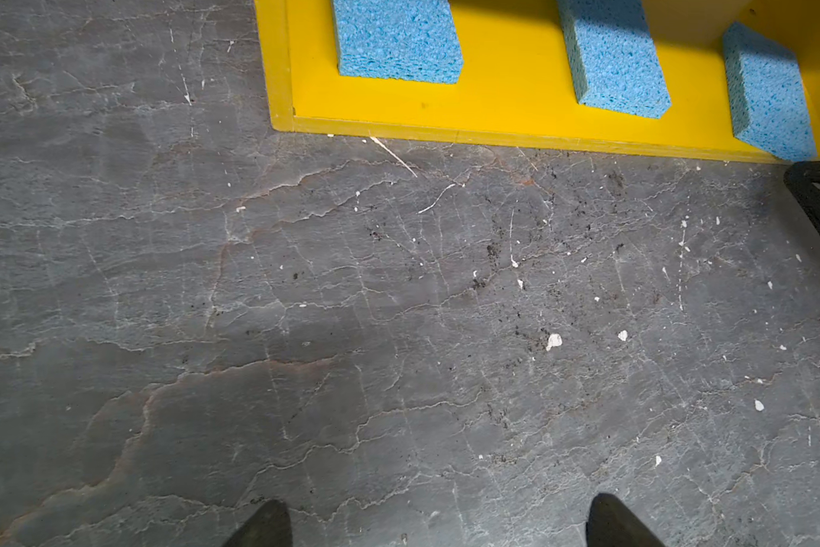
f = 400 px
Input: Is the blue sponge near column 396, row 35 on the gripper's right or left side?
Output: left
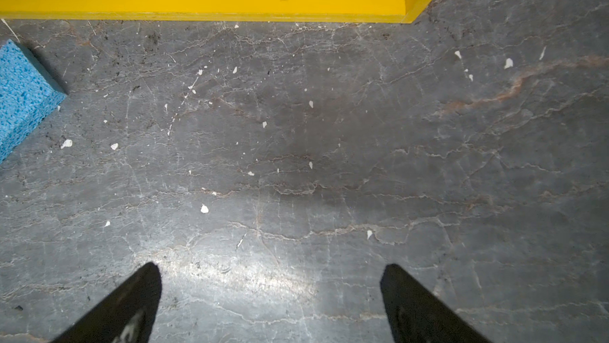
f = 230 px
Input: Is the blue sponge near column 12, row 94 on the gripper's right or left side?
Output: left
